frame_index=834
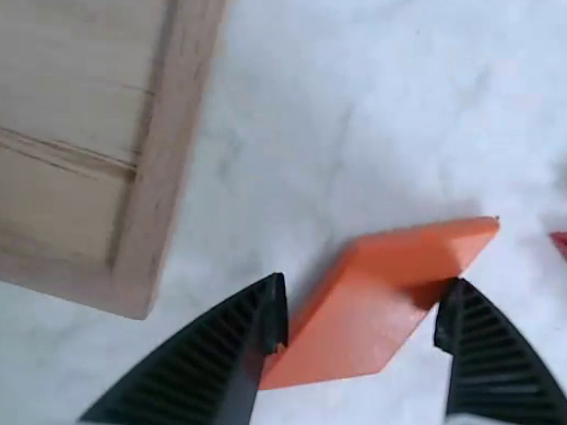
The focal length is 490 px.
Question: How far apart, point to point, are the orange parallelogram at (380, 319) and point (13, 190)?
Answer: 9.4 cm

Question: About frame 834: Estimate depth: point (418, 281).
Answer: 11.9 cm

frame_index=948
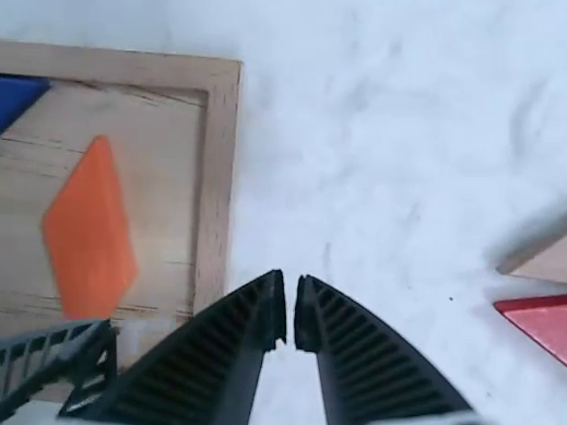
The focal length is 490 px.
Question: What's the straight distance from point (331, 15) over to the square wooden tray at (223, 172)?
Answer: 5.9 cm

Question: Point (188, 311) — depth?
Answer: 17.3 cm

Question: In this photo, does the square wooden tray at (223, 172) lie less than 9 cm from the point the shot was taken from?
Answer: nope

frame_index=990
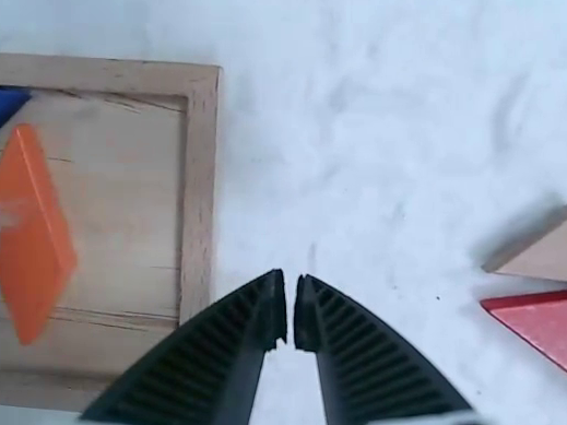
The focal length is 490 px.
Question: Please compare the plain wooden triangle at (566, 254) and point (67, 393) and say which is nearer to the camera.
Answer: the plain wooden triangle at (566, 254)

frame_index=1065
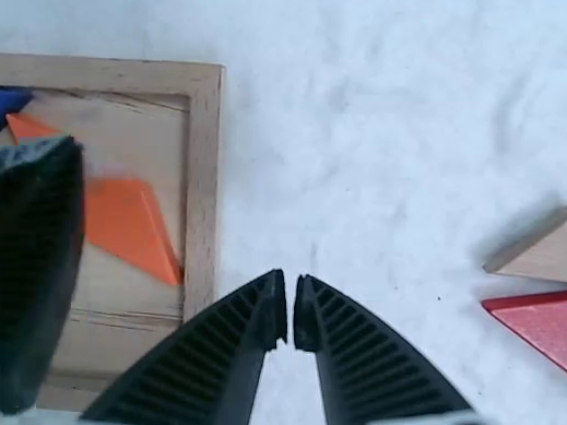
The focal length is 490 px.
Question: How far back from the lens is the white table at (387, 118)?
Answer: 15.5 cm

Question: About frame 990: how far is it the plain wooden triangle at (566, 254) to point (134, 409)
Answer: 13.0 cm

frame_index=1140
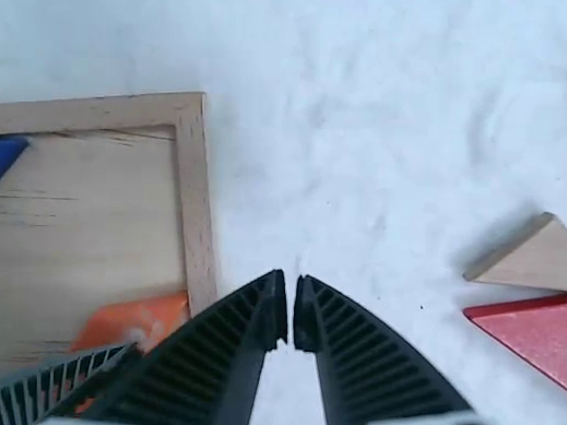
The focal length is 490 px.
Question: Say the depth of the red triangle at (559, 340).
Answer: 15.8 cm

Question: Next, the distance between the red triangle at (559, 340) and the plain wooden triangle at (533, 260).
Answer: 2.9 cm

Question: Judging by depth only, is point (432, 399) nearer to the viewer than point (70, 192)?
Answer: yep

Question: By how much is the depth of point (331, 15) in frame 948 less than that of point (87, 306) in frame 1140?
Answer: 2.7 cm

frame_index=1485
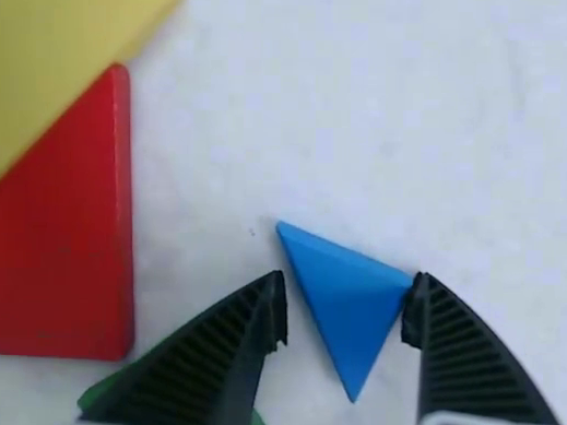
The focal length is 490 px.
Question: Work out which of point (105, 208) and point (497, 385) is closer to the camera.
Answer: point (497, 385)

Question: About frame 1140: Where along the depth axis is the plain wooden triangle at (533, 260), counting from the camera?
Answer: 15.3 cm

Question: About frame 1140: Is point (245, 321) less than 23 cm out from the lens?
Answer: yep

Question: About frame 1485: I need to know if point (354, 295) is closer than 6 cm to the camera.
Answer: nope

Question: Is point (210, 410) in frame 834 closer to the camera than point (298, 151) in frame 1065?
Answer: yep

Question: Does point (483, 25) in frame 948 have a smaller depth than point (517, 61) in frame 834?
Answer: nope

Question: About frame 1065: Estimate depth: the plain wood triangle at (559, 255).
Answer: 14.9 cm

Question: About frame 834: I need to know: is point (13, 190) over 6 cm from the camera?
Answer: yep

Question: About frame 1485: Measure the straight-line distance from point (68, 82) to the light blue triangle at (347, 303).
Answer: 7.8 cm

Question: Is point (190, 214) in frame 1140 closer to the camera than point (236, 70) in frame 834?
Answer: nope

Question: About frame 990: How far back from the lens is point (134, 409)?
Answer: 8.4 cm

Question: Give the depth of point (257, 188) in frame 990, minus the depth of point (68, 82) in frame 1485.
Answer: 5.7 cm

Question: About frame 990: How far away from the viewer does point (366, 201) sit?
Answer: 16.0 cm

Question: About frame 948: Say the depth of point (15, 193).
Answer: 16.9 cm

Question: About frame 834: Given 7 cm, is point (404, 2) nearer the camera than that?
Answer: nope

